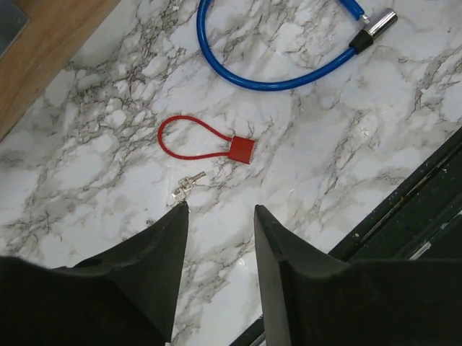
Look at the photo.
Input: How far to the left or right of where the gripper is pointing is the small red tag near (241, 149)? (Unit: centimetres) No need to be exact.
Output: From here, 2 centimetres to the right.
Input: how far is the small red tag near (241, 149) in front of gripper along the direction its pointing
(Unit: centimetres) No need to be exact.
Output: Approximately 20 centimetres.
